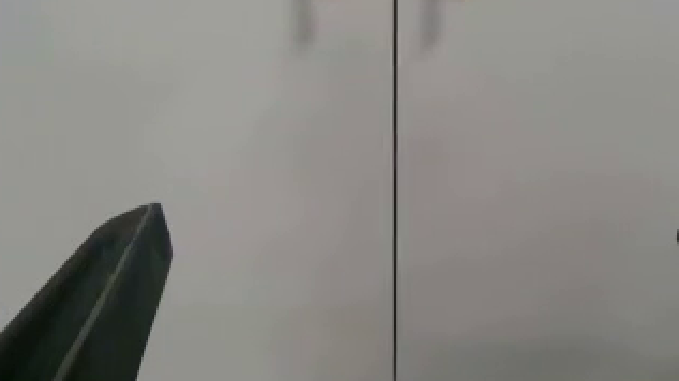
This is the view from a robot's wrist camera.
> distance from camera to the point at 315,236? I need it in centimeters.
57.2 centimeters
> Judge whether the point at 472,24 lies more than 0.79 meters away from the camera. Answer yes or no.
no
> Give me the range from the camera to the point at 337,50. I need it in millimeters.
471 millimeters
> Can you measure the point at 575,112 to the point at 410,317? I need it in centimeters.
24.3 centimeters
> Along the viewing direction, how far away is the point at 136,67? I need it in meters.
0.490 meters
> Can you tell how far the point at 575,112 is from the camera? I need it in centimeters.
48.5 centimeters
